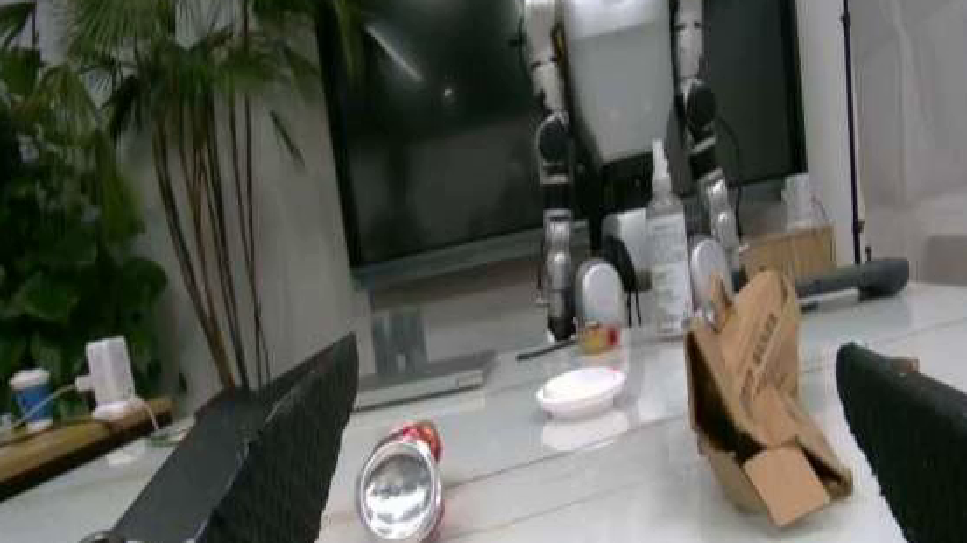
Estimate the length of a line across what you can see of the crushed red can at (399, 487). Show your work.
Actual size ≈ 5.2 cm
Edges: (358, 487), (442, 487)
Size in the image = 442 − 358 = 84 px
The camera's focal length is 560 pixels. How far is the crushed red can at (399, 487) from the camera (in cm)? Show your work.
Distance from the camera = focal length × actual size / size in the image = 560 × 5.2 / 84 = 34.7 cm
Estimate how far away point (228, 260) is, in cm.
245.2
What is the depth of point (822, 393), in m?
0.469
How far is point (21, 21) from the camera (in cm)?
204.1
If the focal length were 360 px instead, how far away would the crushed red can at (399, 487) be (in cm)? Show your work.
Distance from the camera = focal length × actual size / size in the image = 360 × 5.2 / 84 = 22.3 cm
